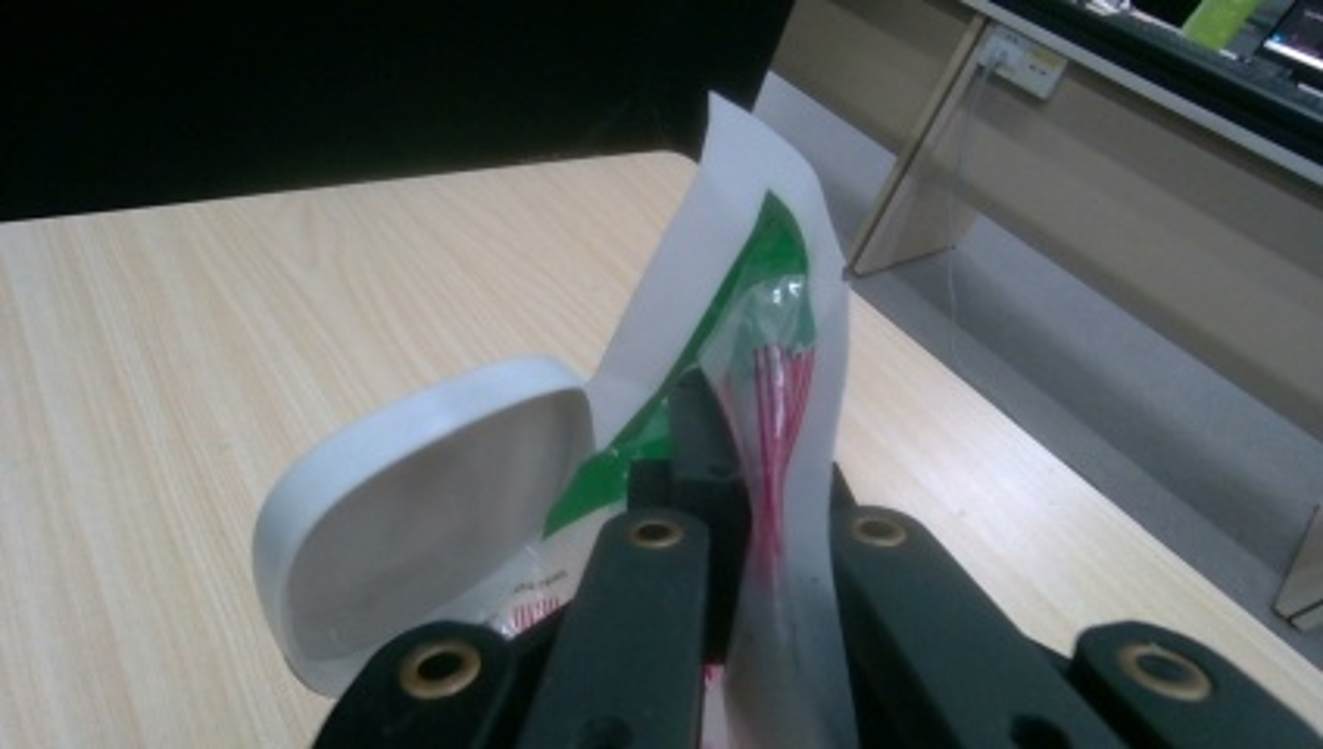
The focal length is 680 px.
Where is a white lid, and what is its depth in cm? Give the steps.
Location: (410, 504)
Edges: (270, 616), (573, 375)
Apparent size = √((573 − 270)² + (616 − 375)²) = 387 px
Real size ≈ 6.6 cm
Distance from the camera = focal length × real size ÷ apparent size = 680 × 6.6 ÷ 387 = 11.6 cm
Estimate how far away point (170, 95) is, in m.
0.66
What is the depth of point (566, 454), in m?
0.15
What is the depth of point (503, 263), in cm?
45.4
